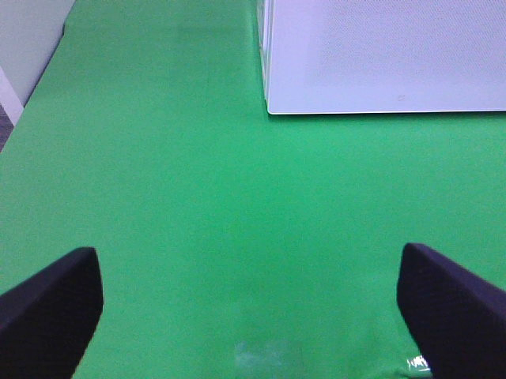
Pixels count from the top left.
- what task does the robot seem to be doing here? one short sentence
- No clear task is visible, since the gripper is just over a mostly empty green surface.
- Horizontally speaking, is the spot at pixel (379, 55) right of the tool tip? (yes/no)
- yes
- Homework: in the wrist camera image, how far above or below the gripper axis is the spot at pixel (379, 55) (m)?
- 0.035 meters up
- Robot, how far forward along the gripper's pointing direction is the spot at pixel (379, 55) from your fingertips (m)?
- 0.405 meters
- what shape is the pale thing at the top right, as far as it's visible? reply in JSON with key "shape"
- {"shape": "rectangular"}
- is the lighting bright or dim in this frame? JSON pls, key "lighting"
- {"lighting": "bright"}
